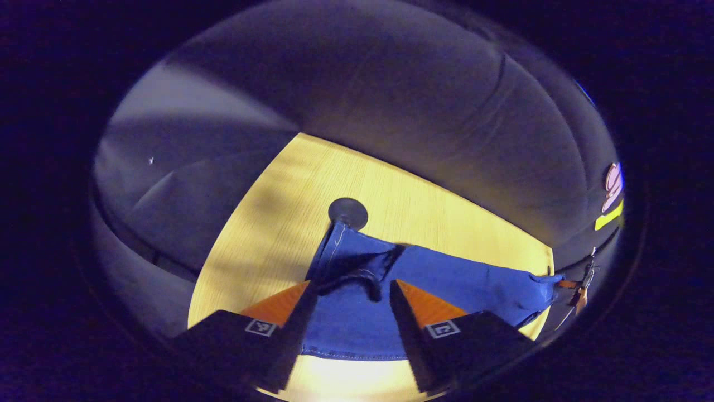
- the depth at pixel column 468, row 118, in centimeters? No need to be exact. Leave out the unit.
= 18
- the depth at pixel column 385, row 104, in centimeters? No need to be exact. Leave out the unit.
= 20
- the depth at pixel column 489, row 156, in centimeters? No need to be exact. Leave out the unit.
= 23
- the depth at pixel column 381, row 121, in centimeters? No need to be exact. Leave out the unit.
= 24
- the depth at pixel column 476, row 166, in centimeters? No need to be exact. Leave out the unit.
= 27
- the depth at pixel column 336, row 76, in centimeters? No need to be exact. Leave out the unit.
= 17
